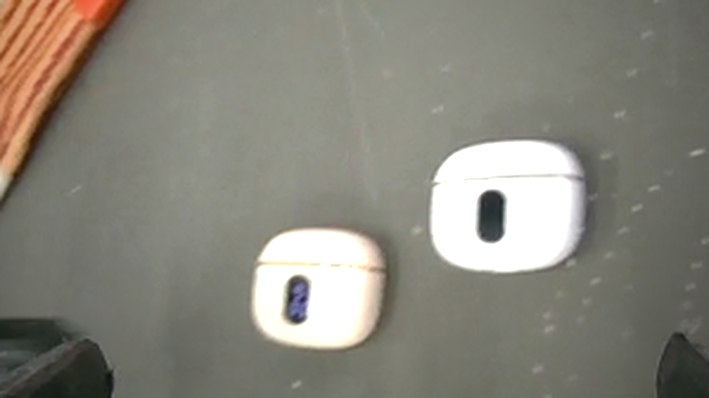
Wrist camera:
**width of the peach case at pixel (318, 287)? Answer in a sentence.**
The real width of the peach case at pixel (318, 287) is roughly 5.2 cm.

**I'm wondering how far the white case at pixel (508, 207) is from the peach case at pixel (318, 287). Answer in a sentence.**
The straight-line distance between the peach case at pixel (318, 287) and the white case at pixel (508, 207) is 7.9 cm.

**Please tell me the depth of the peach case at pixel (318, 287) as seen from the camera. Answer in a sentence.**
The peach case at pixel (318, 287) sits 34.4 cm from the camera.

